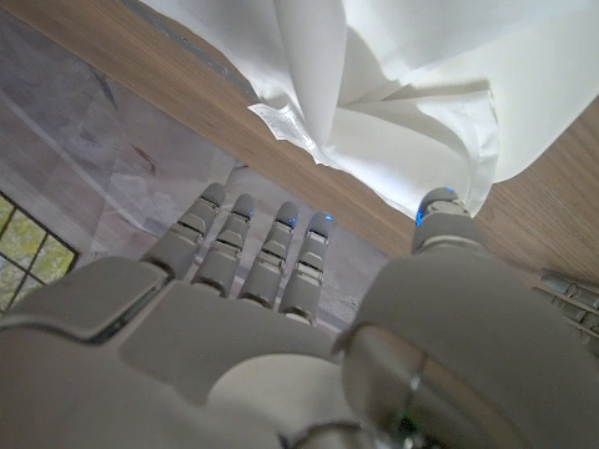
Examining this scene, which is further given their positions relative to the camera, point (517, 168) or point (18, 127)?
point (18, 127)

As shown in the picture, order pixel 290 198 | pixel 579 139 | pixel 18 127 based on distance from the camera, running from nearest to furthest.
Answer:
1. pixel 579 139
2. pixel 18 127
3. pixel 290 198

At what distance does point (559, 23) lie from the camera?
0.419 ft

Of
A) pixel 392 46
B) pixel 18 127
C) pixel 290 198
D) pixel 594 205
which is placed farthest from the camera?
pixel 290 198

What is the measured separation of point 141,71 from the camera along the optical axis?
14.41 inches

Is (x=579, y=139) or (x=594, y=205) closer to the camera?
(x=579, y=139)

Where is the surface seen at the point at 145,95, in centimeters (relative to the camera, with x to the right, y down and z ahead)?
(-26.2, -20.1, 44.7)

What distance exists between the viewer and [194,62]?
289mm

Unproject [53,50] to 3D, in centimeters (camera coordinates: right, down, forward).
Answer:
(-38.8, -25.3, 40.1)

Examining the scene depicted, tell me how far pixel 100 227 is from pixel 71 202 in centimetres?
5.6

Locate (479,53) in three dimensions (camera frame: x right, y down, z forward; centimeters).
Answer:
(8.7, -7.7, 15.0)

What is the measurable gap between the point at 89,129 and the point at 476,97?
1.712ft

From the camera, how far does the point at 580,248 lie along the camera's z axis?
0.305 metres

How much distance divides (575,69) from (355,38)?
9.9 centimetres

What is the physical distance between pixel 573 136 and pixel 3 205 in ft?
2.157

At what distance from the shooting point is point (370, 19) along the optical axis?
0.152m

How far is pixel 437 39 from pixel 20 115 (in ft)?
1.838

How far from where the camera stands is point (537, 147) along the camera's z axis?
18.0 cm

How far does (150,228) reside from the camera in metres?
0.476

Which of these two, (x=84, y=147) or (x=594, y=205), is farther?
(x=84, y=147)

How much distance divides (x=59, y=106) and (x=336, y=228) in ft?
1.841

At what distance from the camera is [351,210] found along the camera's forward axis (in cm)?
51.9

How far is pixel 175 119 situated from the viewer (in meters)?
0.487
